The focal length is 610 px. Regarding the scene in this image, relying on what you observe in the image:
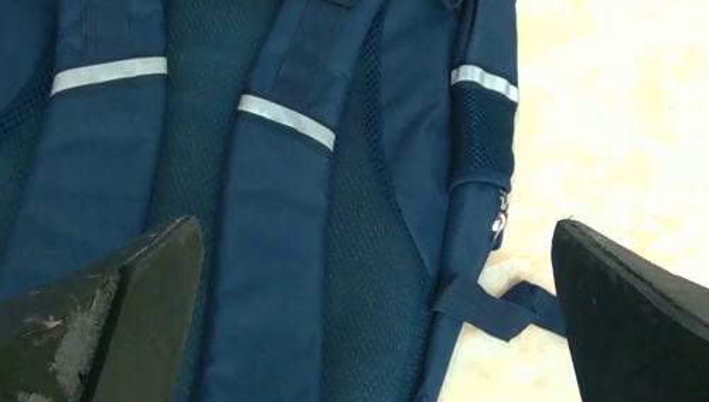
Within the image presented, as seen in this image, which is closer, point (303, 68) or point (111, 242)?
point (111, 242)

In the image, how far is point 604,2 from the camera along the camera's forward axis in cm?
47.8

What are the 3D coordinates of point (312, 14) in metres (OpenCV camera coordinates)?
(-0.025, -0.111, 0.359)

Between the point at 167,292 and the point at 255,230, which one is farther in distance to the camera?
the point at 255,230

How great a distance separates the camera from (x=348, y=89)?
0.361 meters

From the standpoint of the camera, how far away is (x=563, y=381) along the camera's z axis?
395mm

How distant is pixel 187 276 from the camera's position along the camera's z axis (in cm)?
14.1

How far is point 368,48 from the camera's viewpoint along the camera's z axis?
372 mm

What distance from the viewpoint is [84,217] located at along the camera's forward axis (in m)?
0.299

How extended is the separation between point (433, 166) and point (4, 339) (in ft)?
0.979

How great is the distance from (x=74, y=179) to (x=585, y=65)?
0.364 meters

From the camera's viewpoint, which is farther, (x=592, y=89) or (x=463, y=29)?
(x=592, y=89)

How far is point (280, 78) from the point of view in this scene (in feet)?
1.135

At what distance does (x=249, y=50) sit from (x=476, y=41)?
0.139 m

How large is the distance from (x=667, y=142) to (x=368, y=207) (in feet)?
0.848

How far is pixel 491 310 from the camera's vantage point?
0.353 m

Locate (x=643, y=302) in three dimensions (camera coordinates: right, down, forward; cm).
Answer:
(4.6, 1.6, 9.6)

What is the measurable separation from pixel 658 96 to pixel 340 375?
32.9cm

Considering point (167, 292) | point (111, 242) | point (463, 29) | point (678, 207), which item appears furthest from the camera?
point (678, 207)

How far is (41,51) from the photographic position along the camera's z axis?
32.8 cm

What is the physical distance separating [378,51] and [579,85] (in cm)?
17.6

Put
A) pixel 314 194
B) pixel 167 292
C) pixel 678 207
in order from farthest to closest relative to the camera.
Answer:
1. pixel 678 207
2. pixel 314 194
3. pixel 167 292

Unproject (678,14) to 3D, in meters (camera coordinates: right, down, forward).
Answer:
(0.270, -0.155, 0.488)
